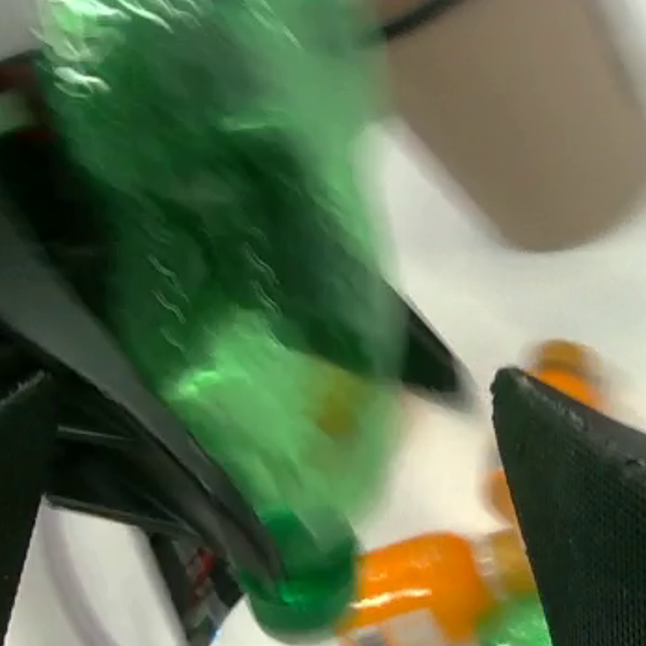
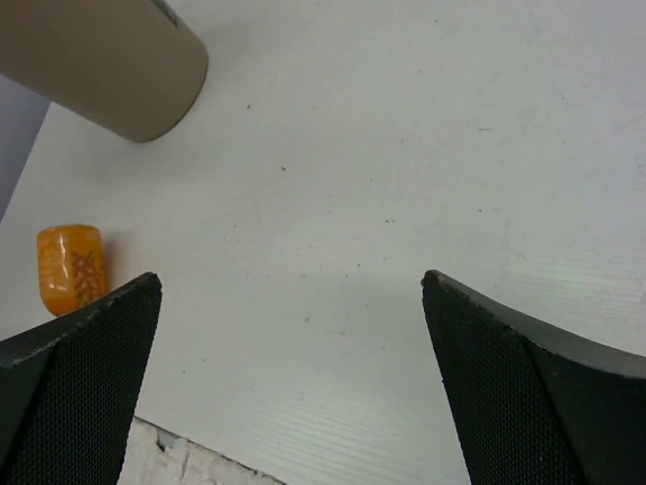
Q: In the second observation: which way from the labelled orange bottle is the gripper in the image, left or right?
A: right
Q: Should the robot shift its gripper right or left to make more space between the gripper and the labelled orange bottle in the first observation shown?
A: left
